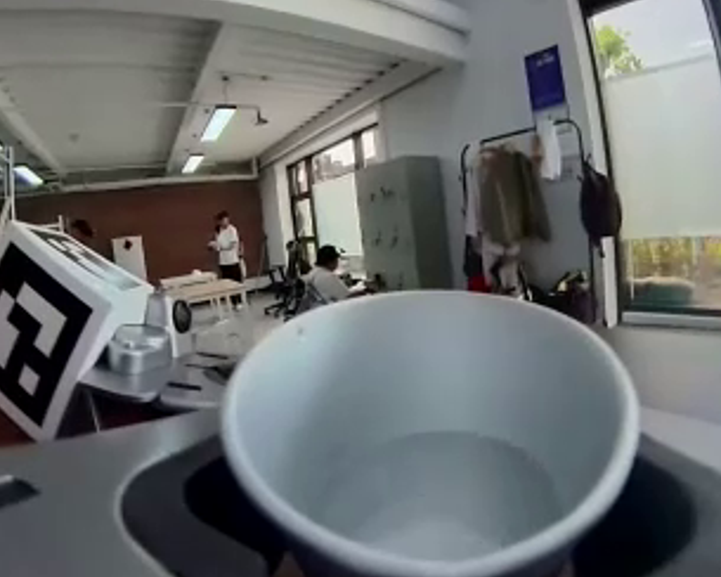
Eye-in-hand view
* **the spot at pixel x=284, y=275 distance from viewpoint (centimeters):** 605
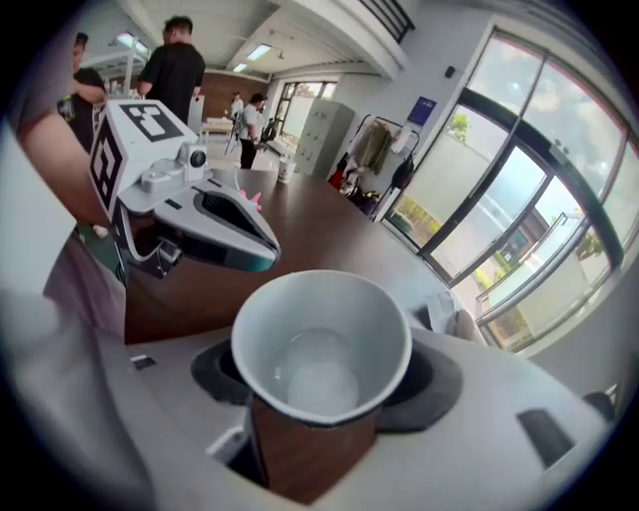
* **the spot at pixel x=198, y=275 distance from viewpoint (centimeters):** 22
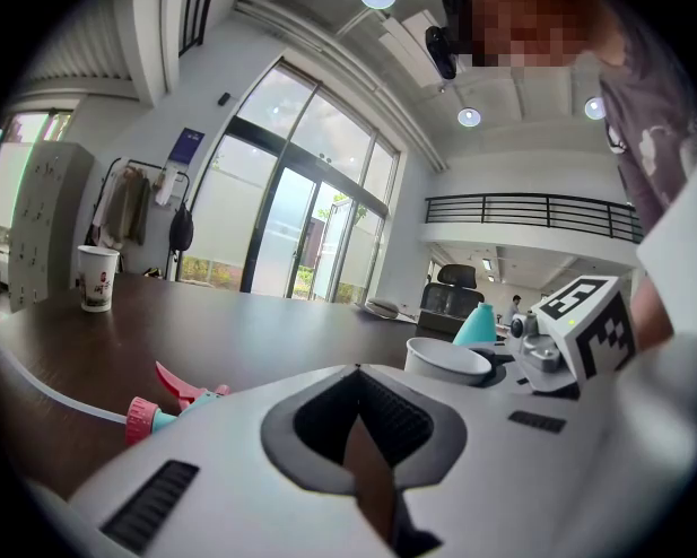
* **the spot at pixel x=499, y=202 distance from viewpoint (centimeters):** 288
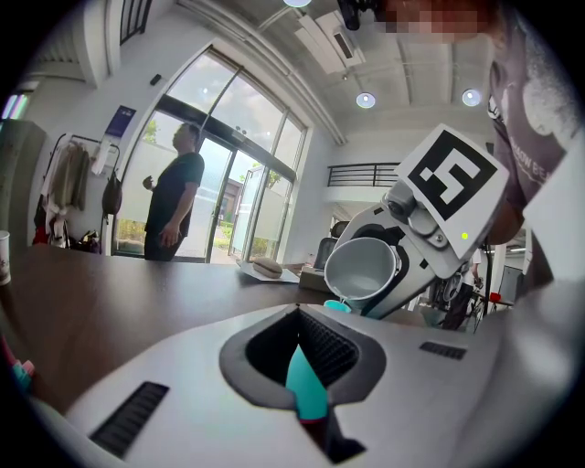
* **the spot at pixel x=279, y=248 distance from viewpoint (centimeters):** 375
